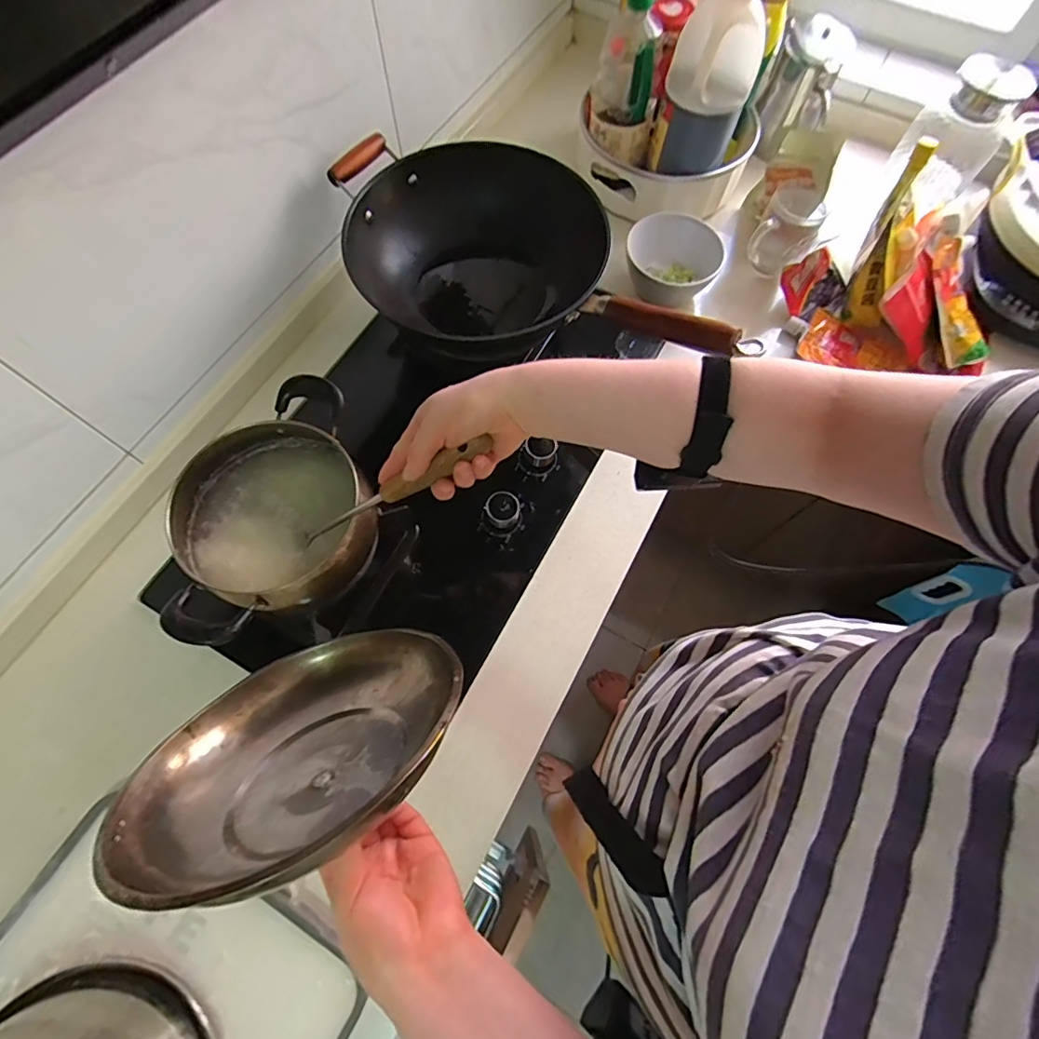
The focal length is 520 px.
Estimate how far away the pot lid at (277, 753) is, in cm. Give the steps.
Opposite edges: (113, 904), (444, 640)
True size ≈ 28.3 cm
Apparent size = √((444 − 113)² + (904 − 640)²) = 423 px
Depth = focal length × true size ÷ apparent size = 520 × 28.3 ÷ 423 = 34.8 cm
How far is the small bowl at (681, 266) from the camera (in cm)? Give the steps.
Opposite edges: (626, 260), (725, 260)
True size ≈ 14.8 cm
Apparent size = 725 − 626 = 99 px
Depth = focal length × true size ÷ apparent size = 520 × 14.8 ÷ 99 = 77.7 cm
